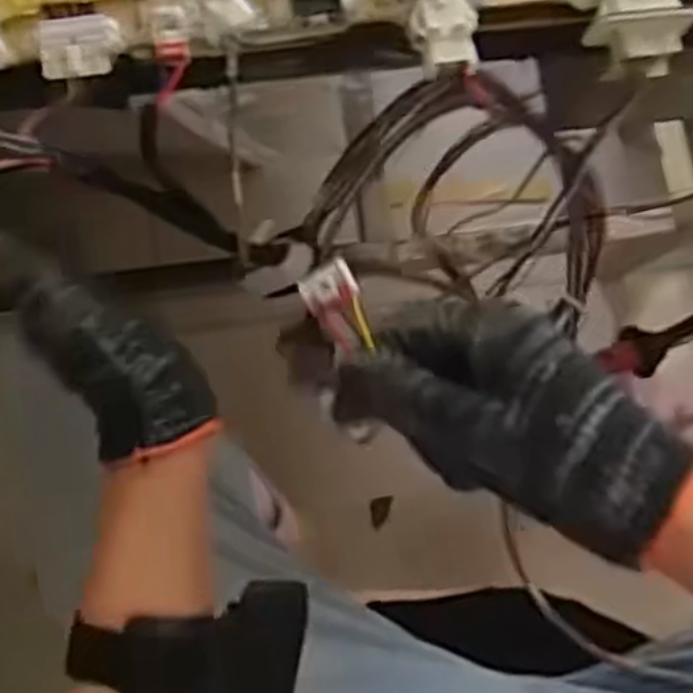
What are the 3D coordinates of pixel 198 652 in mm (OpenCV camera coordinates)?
(-65, 128, 443)

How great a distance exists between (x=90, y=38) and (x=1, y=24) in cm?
3.9

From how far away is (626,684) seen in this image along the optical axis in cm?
60.0

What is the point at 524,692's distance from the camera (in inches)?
24.15

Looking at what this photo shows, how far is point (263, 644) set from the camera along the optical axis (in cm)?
45.5

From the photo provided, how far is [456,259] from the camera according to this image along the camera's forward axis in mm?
537

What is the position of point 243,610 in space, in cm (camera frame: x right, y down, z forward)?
(-4.7, 11.3, 45.3)

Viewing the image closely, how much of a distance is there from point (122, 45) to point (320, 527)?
0.770 m

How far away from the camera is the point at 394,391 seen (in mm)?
388

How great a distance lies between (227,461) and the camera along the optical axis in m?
0.945

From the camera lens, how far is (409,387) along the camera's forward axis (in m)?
0.384

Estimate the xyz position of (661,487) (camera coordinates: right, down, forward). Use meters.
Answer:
(0.105, 0.045, 0.352)

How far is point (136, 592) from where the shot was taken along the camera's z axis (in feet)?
1.385

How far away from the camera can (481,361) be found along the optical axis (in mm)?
377
